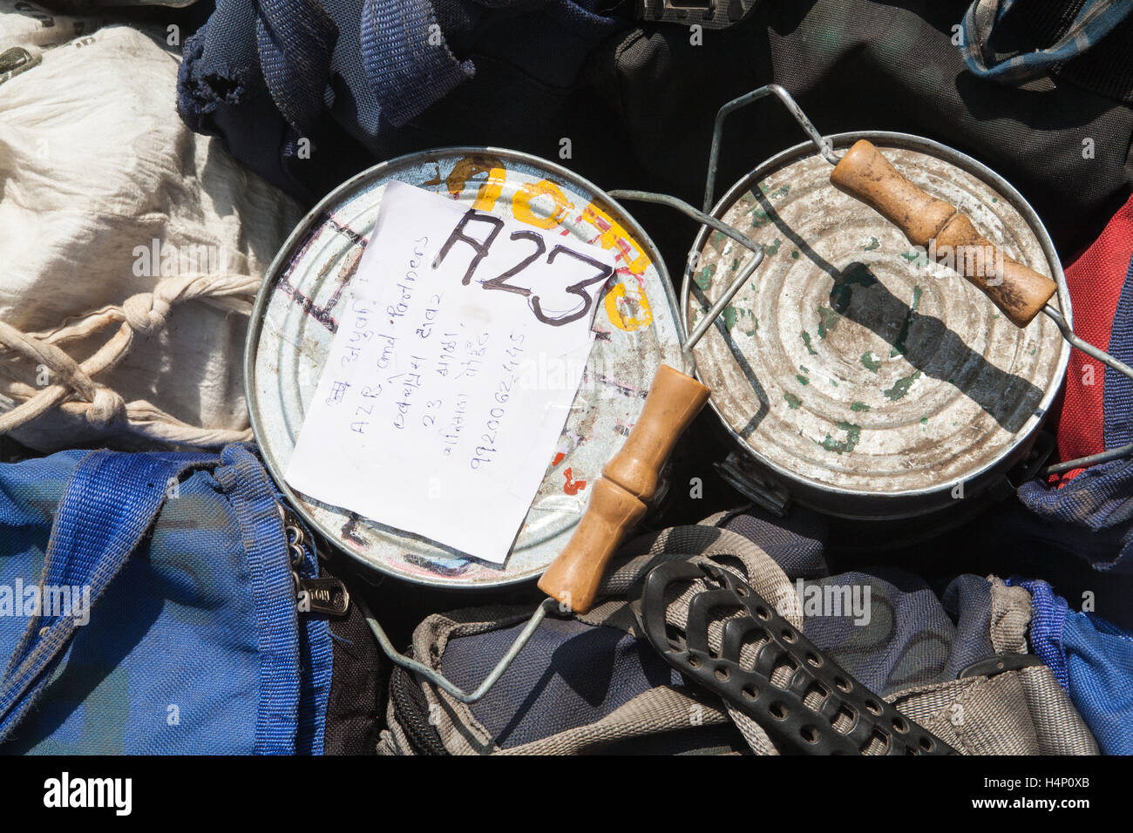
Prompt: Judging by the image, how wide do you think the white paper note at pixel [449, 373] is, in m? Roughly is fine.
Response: 0.10 m or so.

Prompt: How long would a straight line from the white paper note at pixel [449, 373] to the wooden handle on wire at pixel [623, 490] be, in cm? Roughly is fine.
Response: roughly 10 cm

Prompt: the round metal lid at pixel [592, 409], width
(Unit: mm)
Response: 186 mm, roughly.

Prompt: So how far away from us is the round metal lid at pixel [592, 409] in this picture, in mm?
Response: Approximately 489 mm.

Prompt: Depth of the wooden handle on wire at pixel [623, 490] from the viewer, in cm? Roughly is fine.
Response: The wooden handle on wire at pixel [623, 490] sits about 43 cm away.

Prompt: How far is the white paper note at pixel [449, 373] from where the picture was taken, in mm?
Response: 490 mm.

